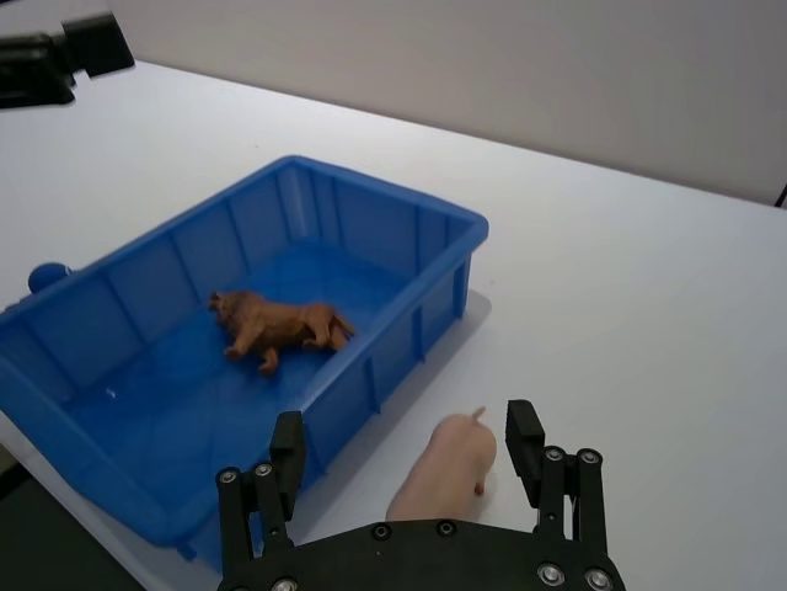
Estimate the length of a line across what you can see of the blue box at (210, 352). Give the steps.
Physical size: about 24.8 cm
Edge pixels: (64, 477), (405, 188)
Apparent size = sqrt((405 - 64)^2 + (477 - 188)^2) = 447 px
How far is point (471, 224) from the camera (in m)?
0.304
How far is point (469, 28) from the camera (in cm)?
49.6
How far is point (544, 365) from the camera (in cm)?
30.8
